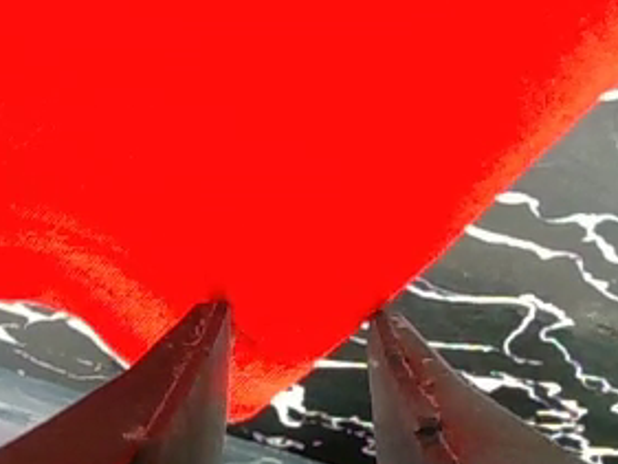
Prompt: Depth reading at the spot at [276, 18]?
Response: 10.3cm.

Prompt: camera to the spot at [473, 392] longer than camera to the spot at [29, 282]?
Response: No.

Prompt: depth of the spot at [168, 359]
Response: 11.5cm.

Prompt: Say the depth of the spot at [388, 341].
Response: 13.4cm.

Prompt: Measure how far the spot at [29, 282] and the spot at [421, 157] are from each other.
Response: 7.1cm.

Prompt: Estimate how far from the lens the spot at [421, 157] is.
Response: 11.9cm.

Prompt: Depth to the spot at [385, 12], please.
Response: 10.1cm.

